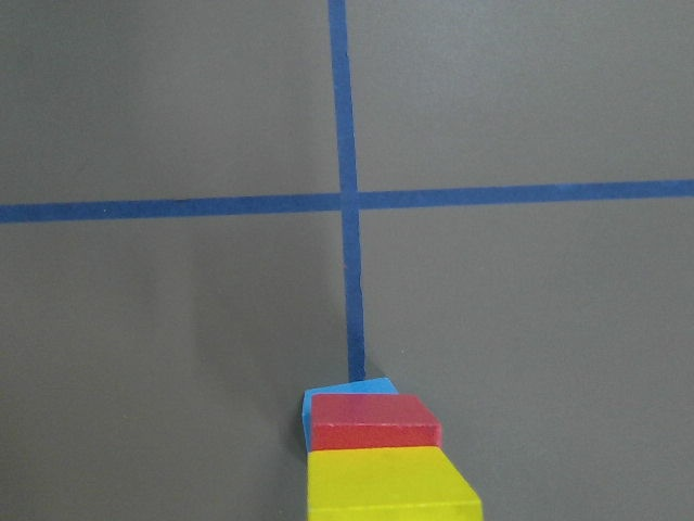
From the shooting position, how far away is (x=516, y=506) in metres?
0.287

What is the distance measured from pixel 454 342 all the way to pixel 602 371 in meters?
0.087

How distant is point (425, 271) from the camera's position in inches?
11.25

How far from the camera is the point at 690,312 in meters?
0.292

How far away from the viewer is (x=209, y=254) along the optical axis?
0.921ft

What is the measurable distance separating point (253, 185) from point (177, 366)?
4.30 inches

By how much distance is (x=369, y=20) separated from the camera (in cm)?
28.6

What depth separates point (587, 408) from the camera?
0.289 metres

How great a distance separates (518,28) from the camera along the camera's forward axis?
29.0 centimetres

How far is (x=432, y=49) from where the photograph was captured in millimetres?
287

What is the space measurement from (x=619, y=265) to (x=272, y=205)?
202 millimetres

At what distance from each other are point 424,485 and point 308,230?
0.530ft

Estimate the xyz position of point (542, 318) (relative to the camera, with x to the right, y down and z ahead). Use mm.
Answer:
(112, 32, 288)

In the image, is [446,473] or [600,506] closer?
[446,473]

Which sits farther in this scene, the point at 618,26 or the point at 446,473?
the point at 618,26

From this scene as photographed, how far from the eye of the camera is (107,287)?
278mm

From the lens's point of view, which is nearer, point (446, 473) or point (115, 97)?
point (446, 473)

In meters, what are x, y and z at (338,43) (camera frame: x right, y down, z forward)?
(-0.005, -0.124, 0.285)

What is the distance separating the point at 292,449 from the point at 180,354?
82 millimetres

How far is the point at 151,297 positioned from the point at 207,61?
0.445 ft

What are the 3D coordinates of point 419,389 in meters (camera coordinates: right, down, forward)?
(0.041, 0.072, 0.285)
